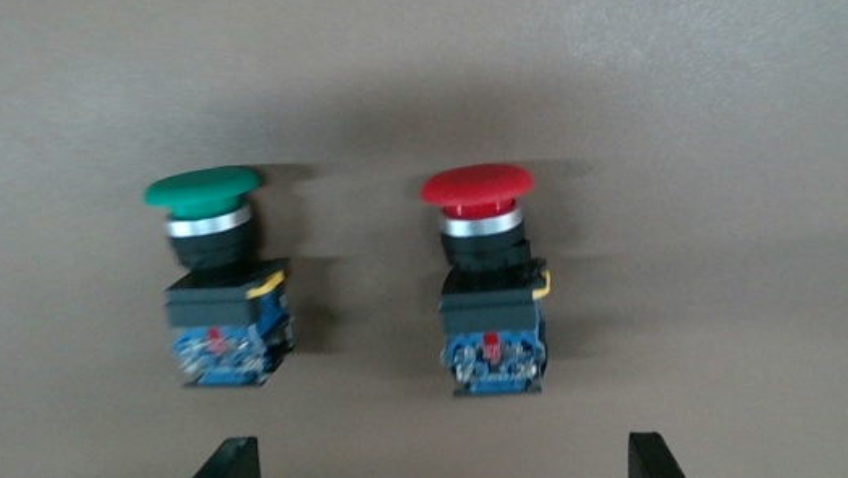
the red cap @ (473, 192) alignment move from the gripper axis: Right 7 mm; up 63 mm
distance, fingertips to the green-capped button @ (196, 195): 127 mm
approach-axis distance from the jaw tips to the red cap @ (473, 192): 54 mm
